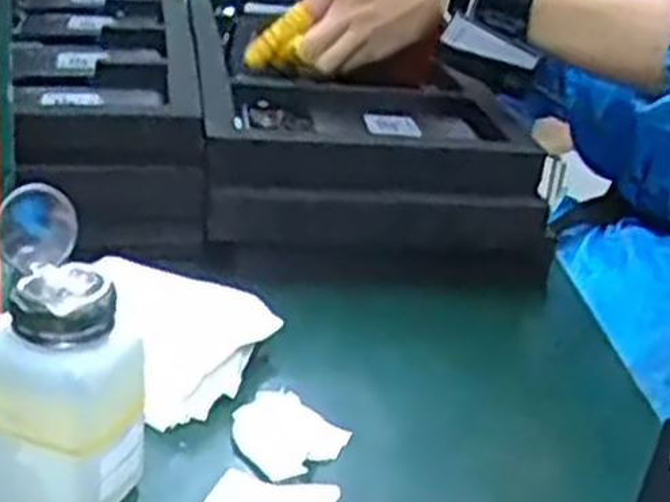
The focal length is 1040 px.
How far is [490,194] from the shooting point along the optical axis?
64.7 centimetres

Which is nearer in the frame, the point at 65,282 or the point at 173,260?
the point at 65,282

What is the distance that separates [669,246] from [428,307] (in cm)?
35.8

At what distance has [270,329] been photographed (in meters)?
0.57

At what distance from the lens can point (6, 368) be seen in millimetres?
401

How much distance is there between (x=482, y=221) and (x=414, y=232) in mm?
44

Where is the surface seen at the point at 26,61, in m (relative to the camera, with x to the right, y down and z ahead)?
(-0.219, -0.134, 0.741)

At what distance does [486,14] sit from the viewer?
2.302 ft

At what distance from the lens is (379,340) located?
1.939ft

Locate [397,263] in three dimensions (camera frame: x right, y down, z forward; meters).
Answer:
(0.039, 0.008, 0.648)

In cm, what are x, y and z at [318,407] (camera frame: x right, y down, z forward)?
(-0.8, 7.8, 51.5)

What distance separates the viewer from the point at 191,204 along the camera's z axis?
0.63 m

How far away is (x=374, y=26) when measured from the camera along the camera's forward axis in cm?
71.0

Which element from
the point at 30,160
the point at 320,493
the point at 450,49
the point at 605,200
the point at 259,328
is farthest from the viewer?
the point at 605,200

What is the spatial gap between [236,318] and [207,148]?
11.5 cm

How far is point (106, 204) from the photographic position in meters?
0.64

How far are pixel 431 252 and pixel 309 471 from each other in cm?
21.3

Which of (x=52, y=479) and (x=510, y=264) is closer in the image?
(x=52, y=479)

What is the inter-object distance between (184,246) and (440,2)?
23.6 centimetres

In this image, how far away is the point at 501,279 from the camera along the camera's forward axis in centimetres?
66.6

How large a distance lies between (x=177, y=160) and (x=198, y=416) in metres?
0.18

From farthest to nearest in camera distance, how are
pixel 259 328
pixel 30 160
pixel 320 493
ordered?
pixel 30 160, pixel 259 328, pixel 320 493

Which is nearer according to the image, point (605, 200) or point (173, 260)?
point (173, 260)
